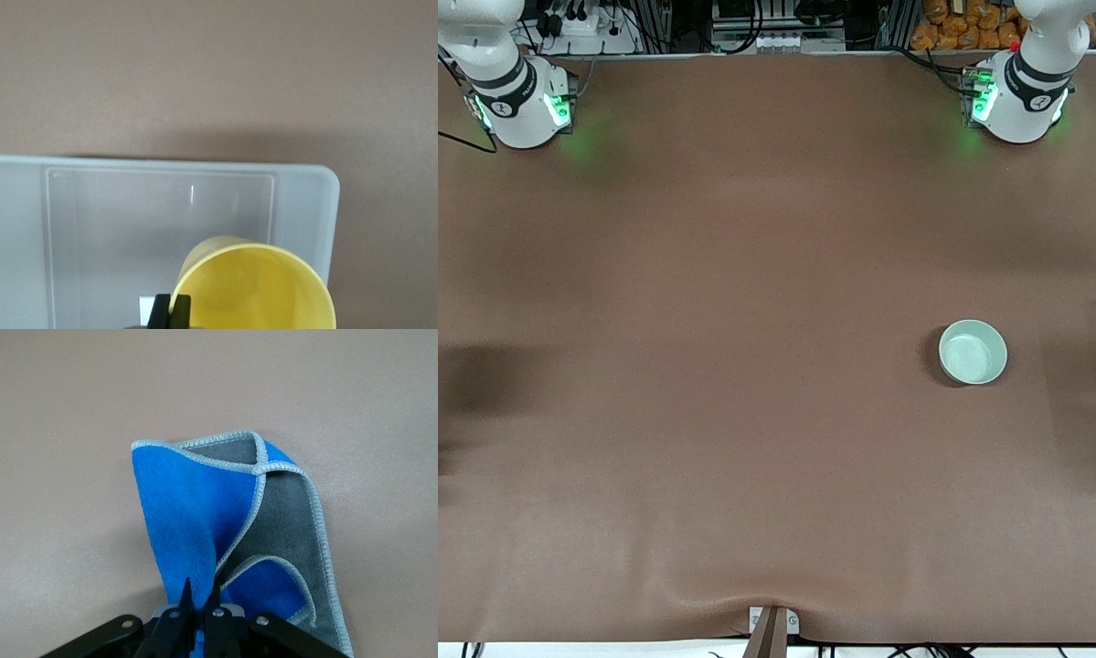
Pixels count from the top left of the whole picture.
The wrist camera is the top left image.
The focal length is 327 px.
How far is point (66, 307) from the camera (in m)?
0.322
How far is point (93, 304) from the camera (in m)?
0.322
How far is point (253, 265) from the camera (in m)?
0.234
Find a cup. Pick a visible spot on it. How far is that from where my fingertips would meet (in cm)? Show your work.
Where the fingertips would meet: at (172, 325), depth ≈ 16.4 cm
Cup: at (257, 309), depth ≈ 22.4 cm
Forward = object depth - fingertip depth = 22.4 - 16.4 = 6.0 cm
Right of the fingertips ≈ 5.5 cm
Down from the fingertips ≈ 1.1 cm
Distance = √(forward² + right² + down²) = √(6.0² + 5.5² + 1.1²) = 8.2 cm
